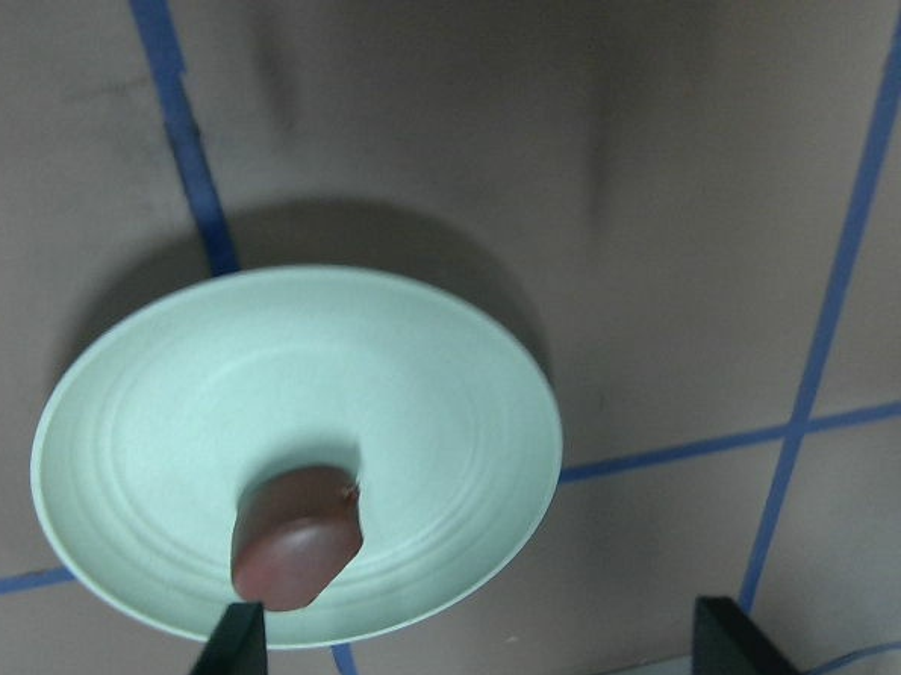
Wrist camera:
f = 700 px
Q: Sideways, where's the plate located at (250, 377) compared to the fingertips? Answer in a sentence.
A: The left/right gap between the gripper fingers and the plate located at (250, 377) measures 0.076 meters to the left.
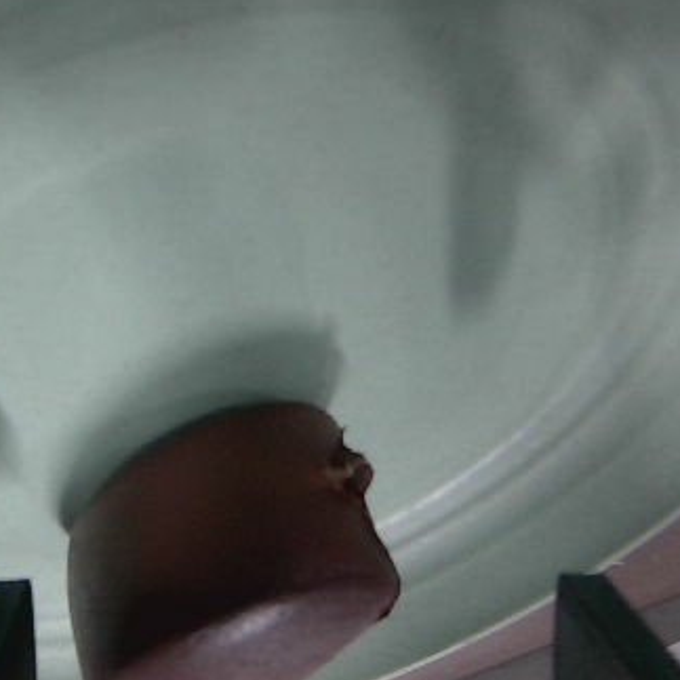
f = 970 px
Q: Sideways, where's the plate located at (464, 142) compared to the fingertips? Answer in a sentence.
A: The left/right gap between the gripper fingers and the plate located at (464, 142) measures 0.021 meters to the right.
